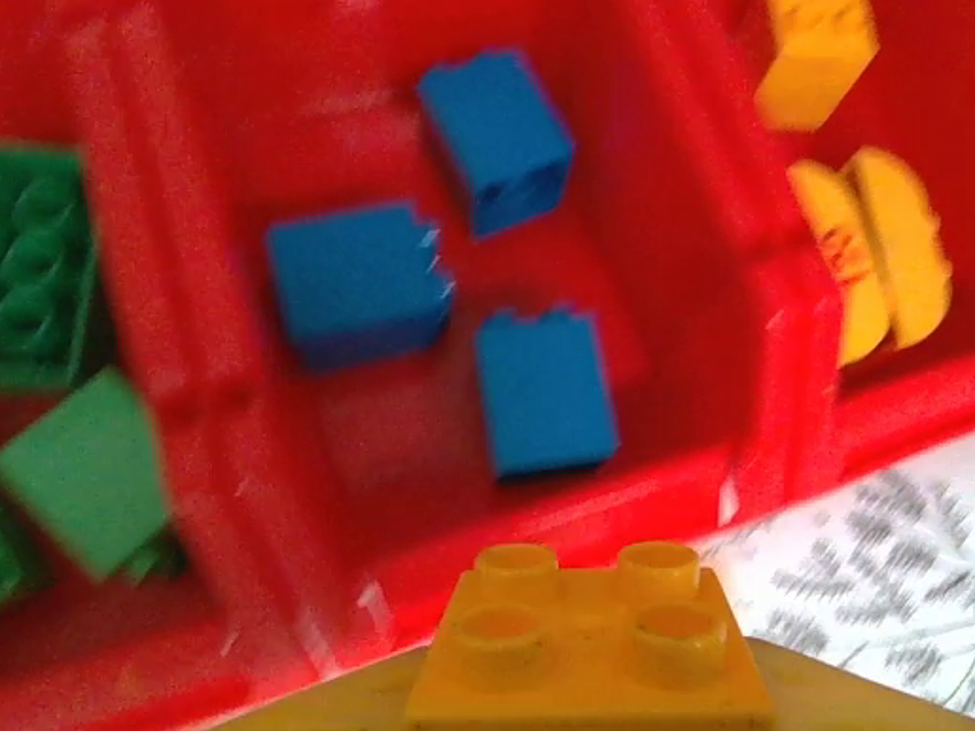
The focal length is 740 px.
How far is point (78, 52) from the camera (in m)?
0.147
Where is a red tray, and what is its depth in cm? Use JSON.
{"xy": [233, 91], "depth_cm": 21.3}
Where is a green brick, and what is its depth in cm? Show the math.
Location: (82, 466)
Edge pixels: (47, 412), (153, 548)
Size in the image = √((153 − 47)² + (548 − 412)²) = 172 px
True size ≈ 4.1 cm
Depth = focal length × true size / size in the image = 740 × 4.1 / 172 = 17.6 cm
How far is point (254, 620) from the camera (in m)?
0.149
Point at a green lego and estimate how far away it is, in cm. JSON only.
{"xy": [35, 324], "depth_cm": 18.6}
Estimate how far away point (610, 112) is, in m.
0.201
